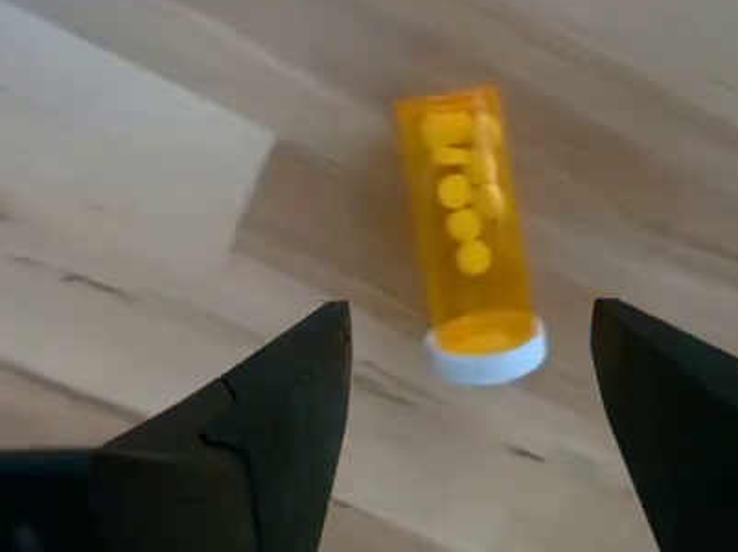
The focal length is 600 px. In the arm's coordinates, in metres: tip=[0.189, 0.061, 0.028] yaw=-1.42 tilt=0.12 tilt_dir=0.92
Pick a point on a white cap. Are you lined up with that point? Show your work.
White cap: pixel (468, 368)
Where the gripper would land: (481, 262)
Offset right in the picture ≈ -0.002 m
Offset up in the picture ≈ -0.022 m
Picture right, in the arm's axes = (cos(yaw), sin(yaw)) = (cos(-1.42), sin(-1.42)) = (0.150, -0.989)
Picture up, in the arm's axes = (-sin(yaw), cos(yaw)) = (0.989, 0.150)
Move = offset right * picture right + offset up * picture up = -0.002 * (0.150, -0.989) + (-0.022) * (0.989, 0.150) = (-0.022, -0.001) m
New position = tip + move = (0.189, 0.061) + (-0.022, -0.001) = (0.167, 0.060) m
Distance to move = sqrt((-0.022)^2 + (-0.001)^2) = 0.022 m
Lined up (within 0.02 m)? 0.022 >= 0.02, so no
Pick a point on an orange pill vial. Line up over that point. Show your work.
Orange pill vial: pixel (488, 337)
Where the gripper would land: (481, 262)
Offset right in the picture ≈ 0.002 m
Offset up in the picture ≈ -0.015 m
Picture right, in the arm's axes = (cos(yaw), sin(yaw)) = (cos(-1.42), sin(-1.42)) = (0.150, -0.989)
Picture up, in the arm's axes = (-sin(yaw), cos(yaw)) = (0.989, 0.150)
Move = offset right * picture right + offset up * picture up = 0.002 * (0.150, -0.989) + (-0.015) * (0.989, 0.150) = (-0.015, -0.004) m
New position = tip + move = (0.189, 0.061) + (-0.015, -0.004) = (0.174, 0.057) m
Distance to move = sqrt((-0.015)^2 + (-0.004)^2) = 0.016 m
Lined up already (within 0.02 m)? 0.016 < 0.02, so yes
